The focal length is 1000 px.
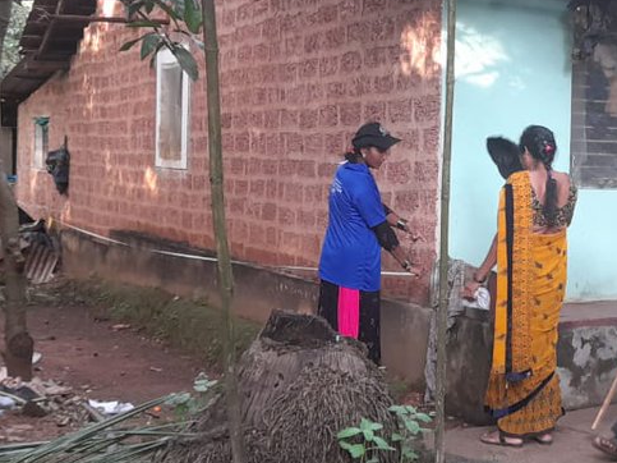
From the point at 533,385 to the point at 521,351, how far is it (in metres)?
0.18

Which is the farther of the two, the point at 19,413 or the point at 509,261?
the point at 19,413

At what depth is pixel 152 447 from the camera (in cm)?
367

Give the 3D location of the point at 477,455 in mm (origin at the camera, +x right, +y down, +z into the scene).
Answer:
(814, 1083, 4793)

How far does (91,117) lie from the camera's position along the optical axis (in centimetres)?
1244

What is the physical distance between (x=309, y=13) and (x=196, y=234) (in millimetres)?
2672

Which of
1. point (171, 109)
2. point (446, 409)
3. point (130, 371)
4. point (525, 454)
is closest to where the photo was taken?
point (525, 454)

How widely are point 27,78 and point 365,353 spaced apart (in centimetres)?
1191

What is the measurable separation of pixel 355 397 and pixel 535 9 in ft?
11.2

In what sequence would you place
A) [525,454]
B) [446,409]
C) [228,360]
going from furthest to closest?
[446,409]
[525,454]
[228,360]

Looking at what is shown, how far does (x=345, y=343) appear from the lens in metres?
3.70

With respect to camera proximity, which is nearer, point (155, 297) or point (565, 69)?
point (565, 69)

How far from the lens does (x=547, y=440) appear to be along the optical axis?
16.4ft

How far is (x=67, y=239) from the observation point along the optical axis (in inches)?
522

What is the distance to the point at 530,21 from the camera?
602 centimetres

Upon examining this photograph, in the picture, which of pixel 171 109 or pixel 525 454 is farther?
pixel 171 109

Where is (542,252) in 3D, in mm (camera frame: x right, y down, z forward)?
(1184, 109, 4978)

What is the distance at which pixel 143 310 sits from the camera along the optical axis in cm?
1014

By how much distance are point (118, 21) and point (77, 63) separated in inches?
311

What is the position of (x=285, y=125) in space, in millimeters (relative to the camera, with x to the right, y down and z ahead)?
(-166, -812, 7783)

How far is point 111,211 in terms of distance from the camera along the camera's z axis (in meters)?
11.7

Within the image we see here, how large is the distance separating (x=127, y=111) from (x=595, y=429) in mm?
7241

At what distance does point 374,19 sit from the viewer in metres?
6.53
